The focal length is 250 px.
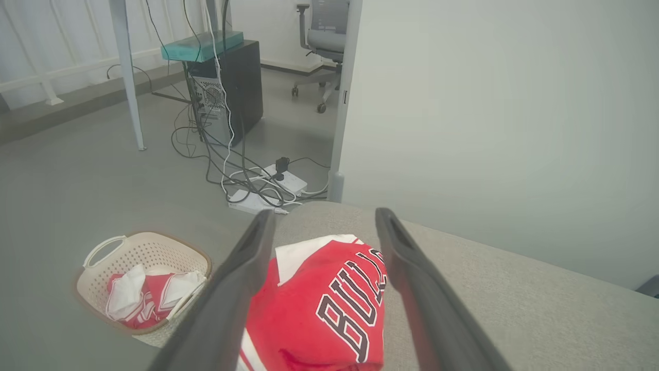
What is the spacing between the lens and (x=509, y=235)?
29.15 inches

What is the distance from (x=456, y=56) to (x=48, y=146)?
6.621 feet

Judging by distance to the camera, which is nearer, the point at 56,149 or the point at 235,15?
the point at 56,149

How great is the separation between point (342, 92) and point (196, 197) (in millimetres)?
793

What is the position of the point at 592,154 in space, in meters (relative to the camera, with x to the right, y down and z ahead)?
(0.600, -0.101, 0.548)

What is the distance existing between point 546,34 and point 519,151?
0.253m

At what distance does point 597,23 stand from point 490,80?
19.4 centimetres

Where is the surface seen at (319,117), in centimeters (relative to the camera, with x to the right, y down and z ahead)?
(-7.4, -60.7, 191.0)

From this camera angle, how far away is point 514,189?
66.5 cm

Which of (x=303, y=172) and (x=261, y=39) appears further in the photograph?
(x=261, y=39)

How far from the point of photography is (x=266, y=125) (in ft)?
5.680

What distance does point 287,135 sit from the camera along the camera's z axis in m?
1.653

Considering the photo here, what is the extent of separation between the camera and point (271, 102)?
2099mm

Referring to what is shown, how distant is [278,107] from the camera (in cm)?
201.7

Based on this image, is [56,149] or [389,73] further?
[56,149]

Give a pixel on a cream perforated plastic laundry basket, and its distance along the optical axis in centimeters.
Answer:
(149,254), 74.1 centimeters

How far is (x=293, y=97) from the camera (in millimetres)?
2223

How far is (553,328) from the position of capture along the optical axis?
0.340 metres
